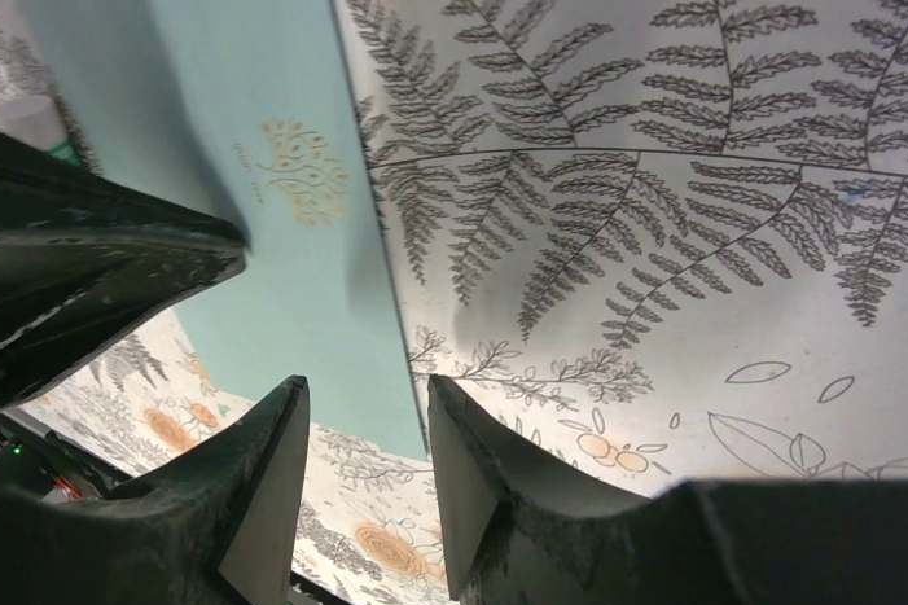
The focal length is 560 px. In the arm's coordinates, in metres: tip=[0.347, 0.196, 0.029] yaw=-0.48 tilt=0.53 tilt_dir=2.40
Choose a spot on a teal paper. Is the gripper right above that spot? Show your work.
Teal paper: pixel (184, 87)
Going straight down, the gripper lands at: (411, 328)
Gap right in the picture ≈ -0.070 m
Gap up in the picture ≈ 0.059 m
Picture right, in the arm's axes = (cos(yaw), sin(yaw)) = (cos(-0.48), sin(-0.48)) = (0.887, -0.462)
Picture up, in the arm's axes = (-sin(yaw), cos(yaw)) = (0.462, 0.887)
Move = gap right × picture right + gap up × picture up = -0.070 × (0.887, -0.462) + 0.059 × (0.462, 0.887) = (-0.035, 0.085) m
Goal = tip + move = (0.347, 0.196) + (-0.035, 0.085) = (0.312, 0.281) m
Distance to move = √((-0.035)² + 0.085²) = 0.092 m
Lined up (within 0.02 m)? 0.092 ≥ 0.02, so no
